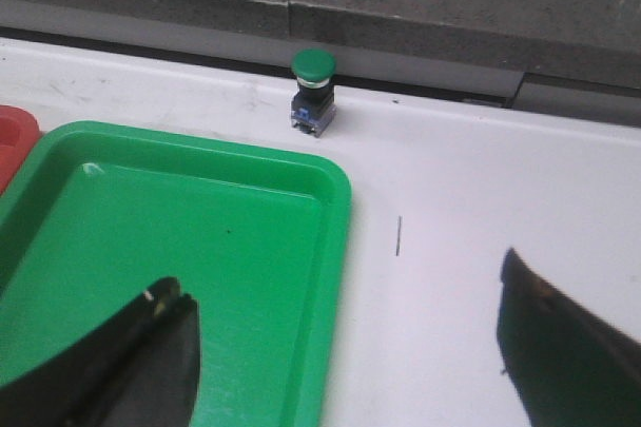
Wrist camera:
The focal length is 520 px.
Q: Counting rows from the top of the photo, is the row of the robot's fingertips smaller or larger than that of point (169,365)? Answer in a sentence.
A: The row number is smaller for the robot's fingertips.
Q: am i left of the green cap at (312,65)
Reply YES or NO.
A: NO
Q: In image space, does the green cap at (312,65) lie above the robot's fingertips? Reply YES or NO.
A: YES.
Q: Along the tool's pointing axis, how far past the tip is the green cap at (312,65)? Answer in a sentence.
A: The remaining forward travel before the fingers are even with the green cap at (312,65) is 35 centimeters.
